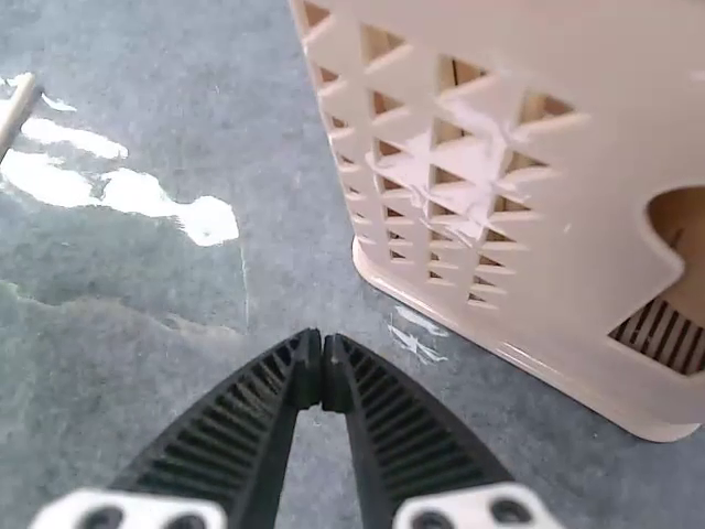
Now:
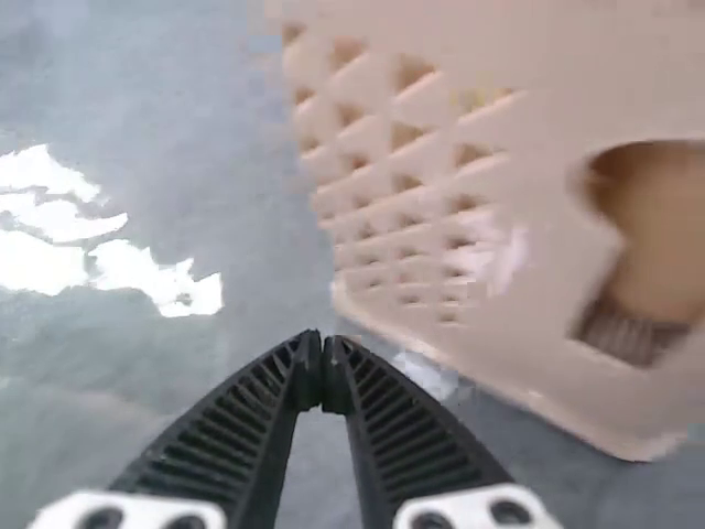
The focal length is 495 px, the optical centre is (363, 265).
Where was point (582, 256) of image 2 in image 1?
[638, 275]
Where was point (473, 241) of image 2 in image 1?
[514, 240]
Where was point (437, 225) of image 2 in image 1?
[476, 220]
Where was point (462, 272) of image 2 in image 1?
[497, 264]
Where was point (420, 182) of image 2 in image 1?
[461, 179]
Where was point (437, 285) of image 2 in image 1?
[468, 270]
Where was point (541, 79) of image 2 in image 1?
[623, 104]
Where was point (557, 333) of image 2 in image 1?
[599, 332]
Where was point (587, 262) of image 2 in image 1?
[643, 282]
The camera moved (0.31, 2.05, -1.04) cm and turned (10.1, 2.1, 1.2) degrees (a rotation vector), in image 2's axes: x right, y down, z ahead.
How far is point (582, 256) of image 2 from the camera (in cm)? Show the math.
In image 1: (638, 275)
Lens distortion: small
Corrected for the turn = (638, 275) rotated by (-10.1, -2.1, -1.2) degrees = (620, 357)
Shift in y = 357 - 256 = 101 px
Pixels from centre = 357 - 265 = 92 px
Depth = (focal length × move down - pixels from centre × move ahead) / shift = (495 × 2.05 - 92 × (-1.04)) / 101 = (1014.75 - (-95.68)) / 101 = 1110.43 / 101 = 11.0 cm
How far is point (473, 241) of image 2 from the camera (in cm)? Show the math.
In image 1: (514, 240)
Lens distortion: small
Corrected for the turn = (514, 240) rotated by (-10.1, -2.1, -1.2) degrees = (496, 324)
Shift in y = 324 - 241 = 83 px
Pixels from centre = 324 - 265 = 59 px
Depth = (focal length × move down - pixels from centre × move ahead) / shift = (495 × 2.05 - 59 × (-1.04)) / 83 = (1014.75 - (-61.36)) / 83 = 1076.11 / 83 = 13.0 cm
